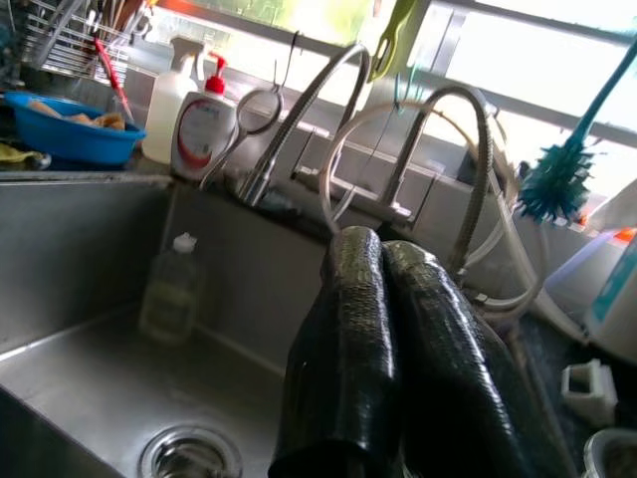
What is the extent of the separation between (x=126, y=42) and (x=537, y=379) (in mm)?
774

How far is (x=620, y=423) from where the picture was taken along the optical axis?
318 millimetres

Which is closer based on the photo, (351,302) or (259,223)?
(351,302)

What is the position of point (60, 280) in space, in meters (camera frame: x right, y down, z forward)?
(-0.329, 0.057, 0.495)

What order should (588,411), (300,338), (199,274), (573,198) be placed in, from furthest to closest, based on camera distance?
(199,274) → (573,198) → (588,411) → (300,338)

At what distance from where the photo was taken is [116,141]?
0.518 m

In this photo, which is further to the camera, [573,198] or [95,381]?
[95,381]

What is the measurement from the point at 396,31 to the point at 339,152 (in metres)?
0.184

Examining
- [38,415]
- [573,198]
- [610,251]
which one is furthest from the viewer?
[610,251]

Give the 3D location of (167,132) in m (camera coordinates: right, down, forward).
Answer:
(-0.257, -0.170, 0.659)

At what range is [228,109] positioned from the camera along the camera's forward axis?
0.604 meters

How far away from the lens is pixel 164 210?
62.5cm

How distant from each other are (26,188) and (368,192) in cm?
40.7

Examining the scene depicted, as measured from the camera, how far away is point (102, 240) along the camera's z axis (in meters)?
0.531

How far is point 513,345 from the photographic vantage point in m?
0.429

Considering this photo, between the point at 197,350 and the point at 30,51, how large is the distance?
49.8 cm

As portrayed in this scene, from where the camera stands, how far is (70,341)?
1.746 ft

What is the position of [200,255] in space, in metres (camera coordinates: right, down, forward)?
(-0.193, 0.033, 0.632)

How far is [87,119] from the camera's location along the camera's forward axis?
557 mm

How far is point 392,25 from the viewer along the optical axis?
1.808 feet

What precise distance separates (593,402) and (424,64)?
0.457 metres

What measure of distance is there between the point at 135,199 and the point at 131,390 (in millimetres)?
256

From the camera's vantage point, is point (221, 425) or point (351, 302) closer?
point (351, 302)
